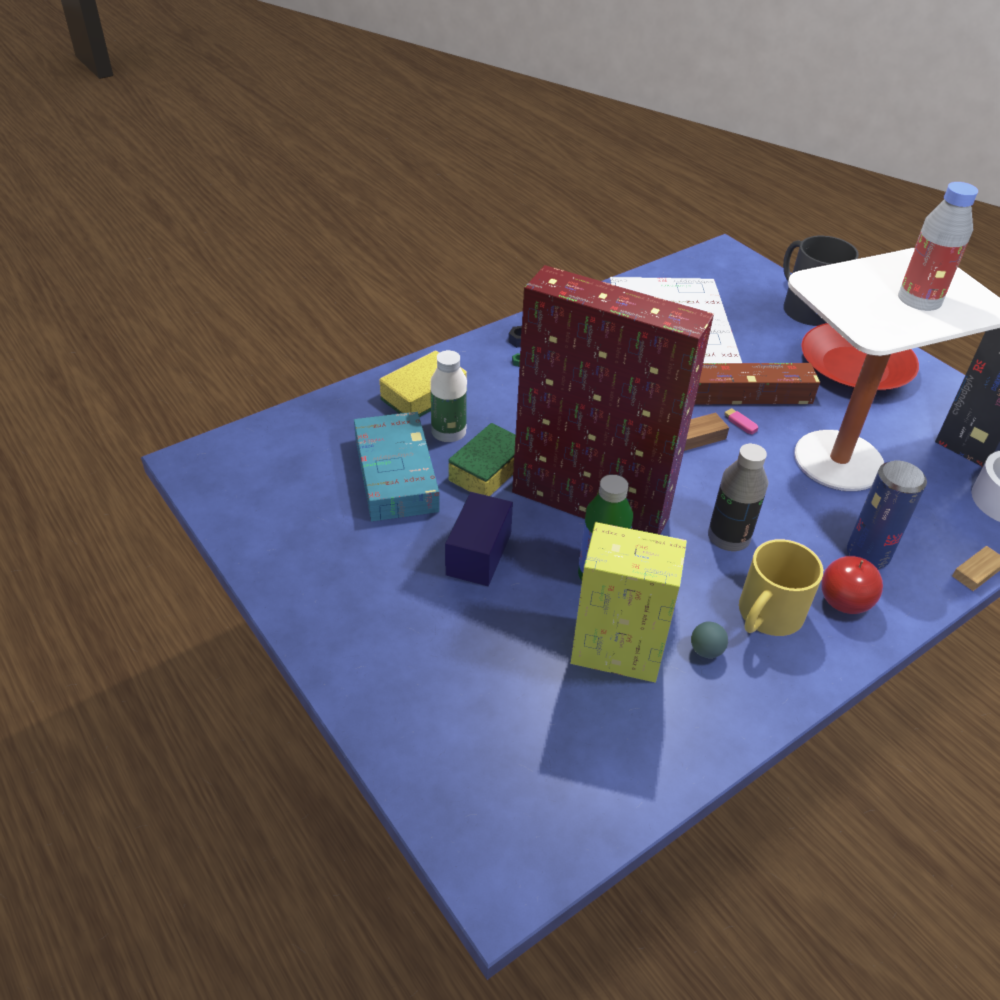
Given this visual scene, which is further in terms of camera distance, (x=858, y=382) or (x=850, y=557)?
(x=858, y=382)

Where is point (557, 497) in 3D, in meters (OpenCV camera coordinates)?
(0.072, -0.003, 1.203)

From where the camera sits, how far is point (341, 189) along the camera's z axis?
313.5 centimetres

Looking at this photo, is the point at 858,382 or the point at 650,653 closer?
the point at 650,653

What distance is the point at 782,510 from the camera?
1230 millimetres

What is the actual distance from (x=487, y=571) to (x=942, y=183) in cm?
286.8

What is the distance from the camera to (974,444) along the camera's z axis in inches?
50.96

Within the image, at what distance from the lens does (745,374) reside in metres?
1.37

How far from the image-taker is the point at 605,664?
1033 mm

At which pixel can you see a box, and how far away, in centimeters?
(396, 466), 121.1 centimeters

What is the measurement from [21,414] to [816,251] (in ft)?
5.92

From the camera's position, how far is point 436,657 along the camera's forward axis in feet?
3.44

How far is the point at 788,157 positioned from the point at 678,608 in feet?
9.15

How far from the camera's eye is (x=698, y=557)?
3.828 ft

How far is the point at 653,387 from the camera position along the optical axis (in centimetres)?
103.0

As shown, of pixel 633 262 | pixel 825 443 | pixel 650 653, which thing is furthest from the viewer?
pixel 633 262

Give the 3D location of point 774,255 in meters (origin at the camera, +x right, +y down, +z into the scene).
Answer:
(0.831, -0.740, 2.925)

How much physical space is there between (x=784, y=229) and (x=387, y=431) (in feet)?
7.23
